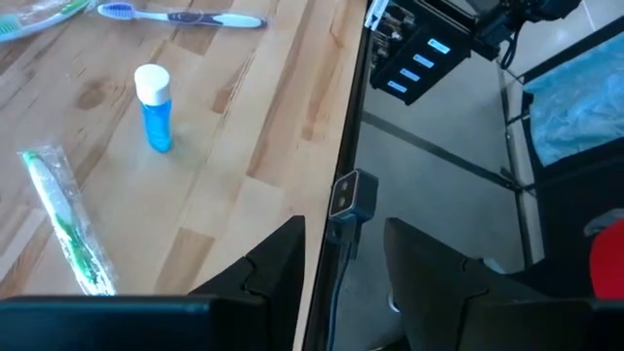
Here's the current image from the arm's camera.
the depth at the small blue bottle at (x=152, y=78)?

22.0 centimetres

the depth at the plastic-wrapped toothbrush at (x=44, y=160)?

24.9 centimetres

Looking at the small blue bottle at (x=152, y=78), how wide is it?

2.0 centimetres

